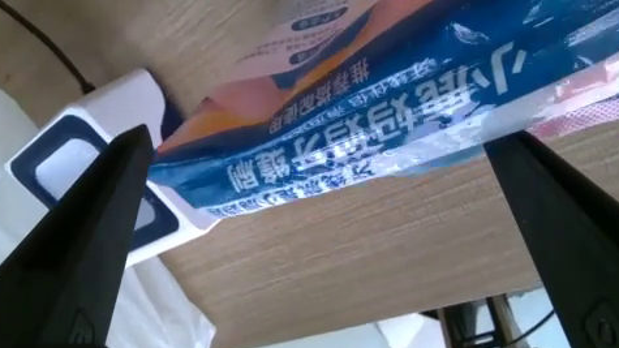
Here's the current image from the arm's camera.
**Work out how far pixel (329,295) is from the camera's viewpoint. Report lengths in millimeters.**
about 294 millimeters

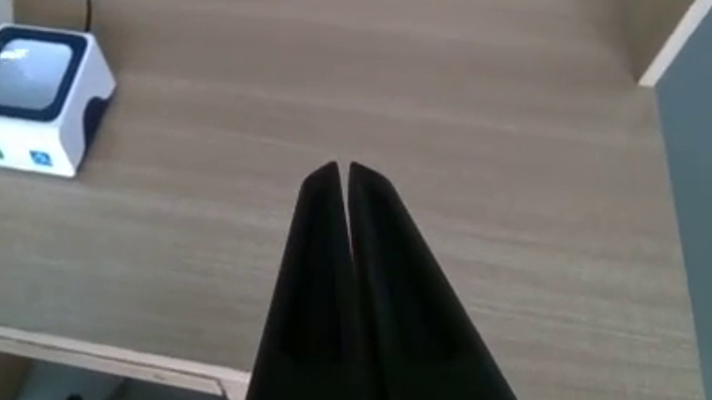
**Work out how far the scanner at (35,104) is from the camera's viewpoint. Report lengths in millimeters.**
about 454 millimeters

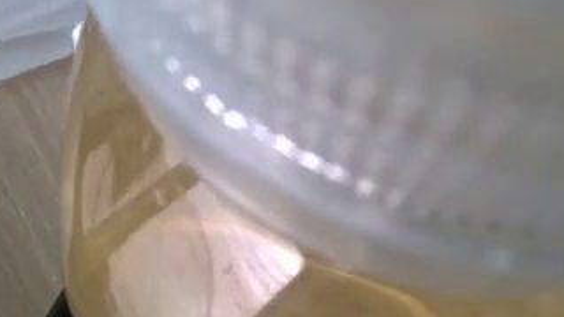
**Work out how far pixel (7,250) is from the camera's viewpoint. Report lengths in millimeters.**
about 325 millimeters

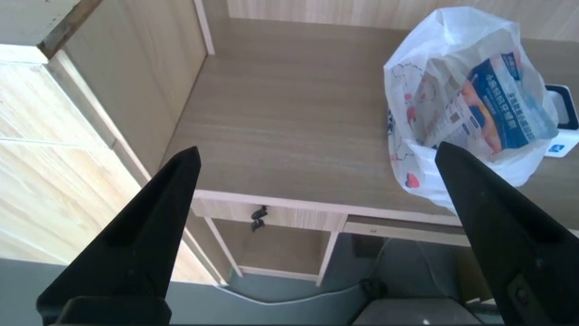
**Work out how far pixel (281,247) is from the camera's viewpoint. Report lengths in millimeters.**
about 1022 millimeters

